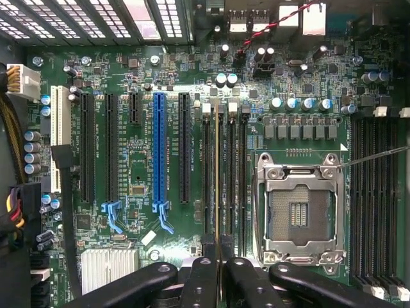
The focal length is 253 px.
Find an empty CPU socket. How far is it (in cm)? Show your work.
Location: (298, 216)
Opposite edges: (264, 214), (343, 212)
Size in pixels = sqrt((343 - 264)^2 + (214 - 212)^2) = 79 px
Actual size: about 6.8 cm
Distance from the camera = focal length * actual size / size in pixels = 253 * 6.8 / 79 = 21.8 cm
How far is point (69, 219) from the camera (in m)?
0.21
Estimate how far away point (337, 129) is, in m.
0.21
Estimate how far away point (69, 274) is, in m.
0.21
